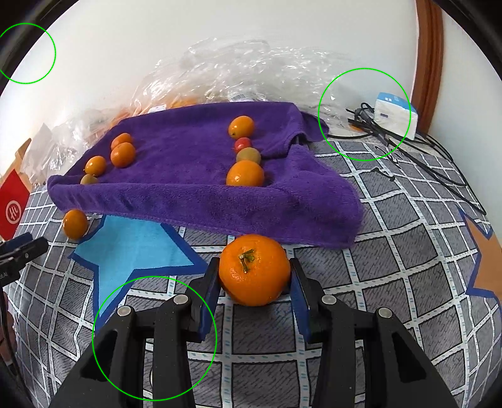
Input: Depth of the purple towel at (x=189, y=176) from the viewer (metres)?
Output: Around 0.194 m.
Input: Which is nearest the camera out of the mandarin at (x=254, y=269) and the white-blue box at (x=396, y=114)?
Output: The mandarin.
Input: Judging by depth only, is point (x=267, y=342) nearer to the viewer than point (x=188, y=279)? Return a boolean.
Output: True
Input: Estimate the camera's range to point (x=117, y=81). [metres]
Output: Around 0.327 m.
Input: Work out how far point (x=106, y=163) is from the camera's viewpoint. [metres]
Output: Around 0.222 m.
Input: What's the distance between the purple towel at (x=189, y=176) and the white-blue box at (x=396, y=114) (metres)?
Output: Around 0.358 m.
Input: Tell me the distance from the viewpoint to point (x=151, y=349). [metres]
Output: Around 0.089 m.
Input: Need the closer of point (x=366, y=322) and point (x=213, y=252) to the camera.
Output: Point (x=366, y=322).
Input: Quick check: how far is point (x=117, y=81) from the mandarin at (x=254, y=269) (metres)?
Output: Around 0.580 m.
